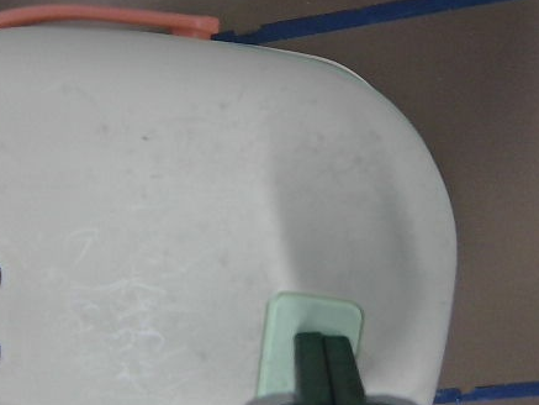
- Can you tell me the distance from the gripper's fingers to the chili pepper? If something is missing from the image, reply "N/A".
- N/A
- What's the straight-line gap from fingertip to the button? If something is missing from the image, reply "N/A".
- The gap from the gripper tips to the button is around 0.019 meters.
